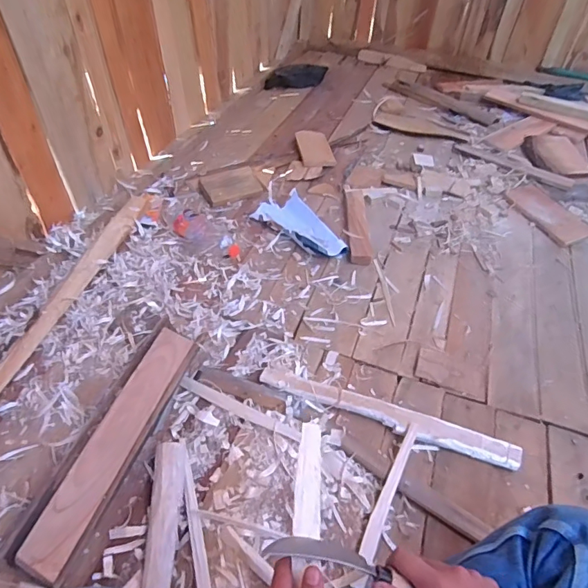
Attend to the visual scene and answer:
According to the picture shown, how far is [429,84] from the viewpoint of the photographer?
6.100 feet

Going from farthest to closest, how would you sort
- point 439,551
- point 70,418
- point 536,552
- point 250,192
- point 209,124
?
point 209,124
point 250,192
point 70,418
point 439,551
point 536,552

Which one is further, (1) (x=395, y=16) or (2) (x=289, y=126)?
(1) (x=395, y=16)

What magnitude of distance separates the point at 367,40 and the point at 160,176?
1.372 m

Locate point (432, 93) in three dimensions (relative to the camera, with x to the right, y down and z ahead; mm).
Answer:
(534, -778, 1793)

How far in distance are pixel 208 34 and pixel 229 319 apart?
0.999 metres

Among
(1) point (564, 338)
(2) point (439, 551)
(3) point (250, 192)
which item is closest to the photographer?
(2) point (439, 551)

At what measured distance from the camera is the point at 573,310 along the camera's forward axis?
1016mm

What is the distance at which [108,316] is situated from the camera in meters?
0.902

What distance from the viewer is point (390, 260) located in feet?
3.591

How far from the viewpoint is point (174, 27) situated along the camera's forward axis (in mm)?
1256

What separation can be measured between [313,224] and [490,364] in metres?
0.517

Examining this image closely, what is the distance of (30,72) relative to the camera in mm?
852

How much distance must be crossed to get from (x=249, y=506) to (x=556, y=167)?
1360mm

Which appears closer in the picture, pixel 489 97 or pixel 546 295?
pixel 546 295

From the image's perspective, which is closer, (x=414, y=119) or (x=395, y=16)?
(x=414, y=119)

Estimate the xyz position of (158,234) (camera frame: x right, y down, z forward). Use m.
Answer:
(-0.319, -0.139, 1.091)

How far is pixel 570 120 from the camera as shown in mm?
1618

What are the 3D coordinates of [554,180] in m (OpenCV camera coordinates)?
(0.764, -0.334, 1.359)

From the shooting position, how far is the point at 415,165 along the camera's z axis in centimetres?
139.0

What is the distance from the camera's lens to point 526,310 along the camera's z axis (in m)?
1.024

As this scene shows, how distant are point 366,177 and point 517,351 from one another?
64.2 centimetres

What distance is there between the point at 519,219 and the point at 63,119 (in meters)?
1.130
